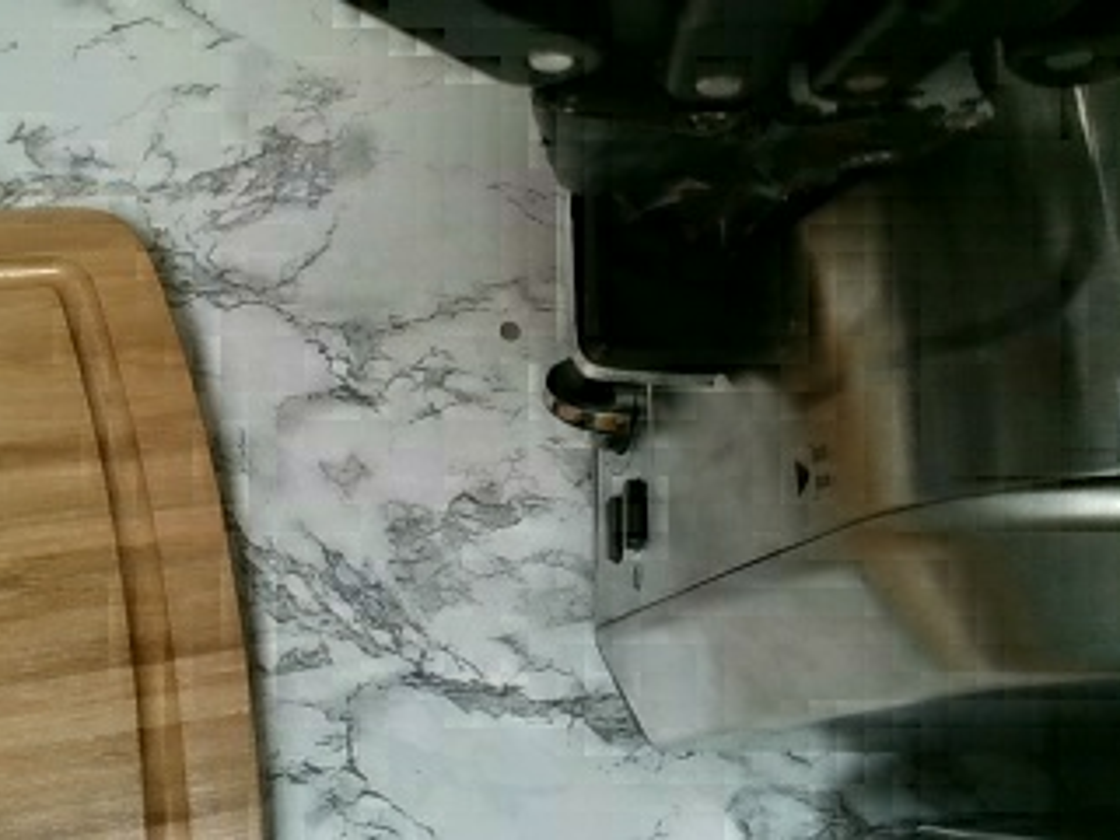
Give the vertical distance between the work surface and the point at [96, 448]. About 1.9cm.
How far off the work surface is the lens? About 28.9cm.
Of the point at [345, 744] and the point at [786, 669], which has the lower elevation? The point at [345, 744].
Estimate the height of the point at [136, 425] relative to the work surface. About 1.9cm.
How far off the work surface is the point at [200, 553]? About 1.8cm.
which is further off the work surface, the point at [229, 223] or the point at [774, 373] The point at [774, 373].
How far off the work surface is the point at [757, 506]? About 12.4cm.
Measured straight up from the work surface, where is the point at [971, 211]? About 17.0cm.
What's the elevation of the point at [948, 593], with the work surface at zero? About 15.5cm.
